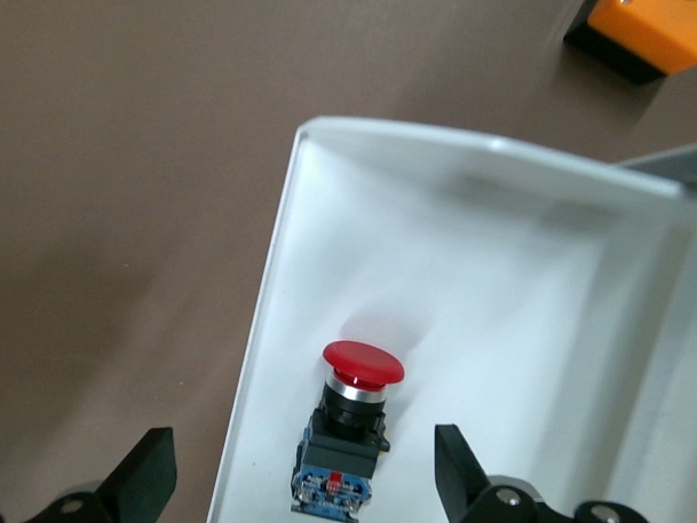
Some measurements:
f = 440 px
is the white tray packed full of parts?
No, most of the white tray is empty.
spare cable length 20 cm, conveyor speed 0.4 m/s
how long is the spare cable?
The spare cable is 20 cm long.
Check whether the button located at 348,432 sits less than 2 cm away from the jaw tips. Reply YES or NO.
NO
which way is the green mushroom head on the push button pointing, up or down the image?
The mushroom head is red, not green, and it points up the image.
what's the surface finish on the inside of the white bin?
smooth and plain, slightly glossy
